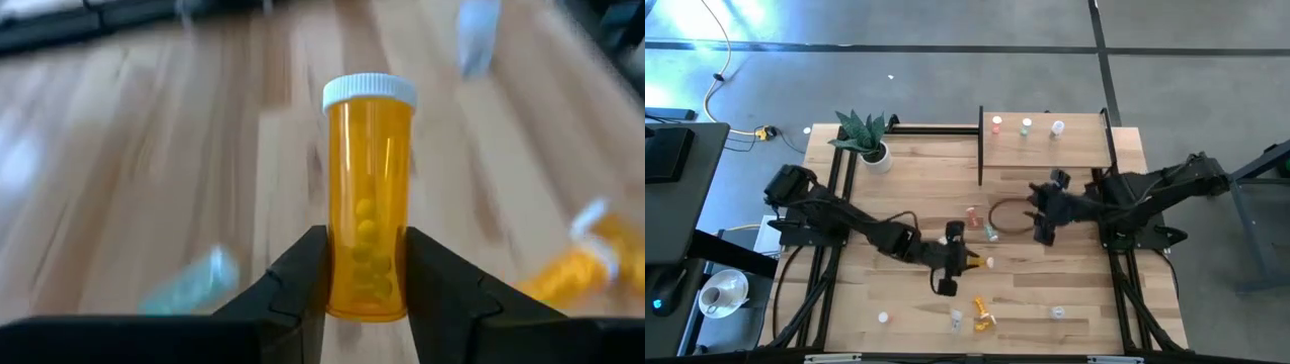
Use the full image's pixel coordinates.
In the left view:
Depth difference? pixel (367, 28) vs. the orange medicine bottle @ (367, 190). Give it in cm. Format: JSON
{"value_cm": 30.9}
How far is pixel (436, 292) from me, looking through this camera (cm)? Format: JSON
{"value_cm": 7.4}
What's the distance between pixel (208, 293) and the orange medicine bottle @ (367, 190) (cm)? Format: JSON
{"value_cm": 18.7}
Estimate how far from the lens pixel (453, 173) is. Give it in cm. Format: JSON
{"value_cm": 27.5}
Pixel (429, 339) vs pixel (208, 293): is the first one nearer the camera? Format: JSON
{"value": true}
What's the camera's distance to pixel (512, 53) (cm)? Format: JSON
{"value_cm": 33.7}
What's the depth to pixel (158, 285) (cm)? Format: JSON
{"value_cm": 26.6}
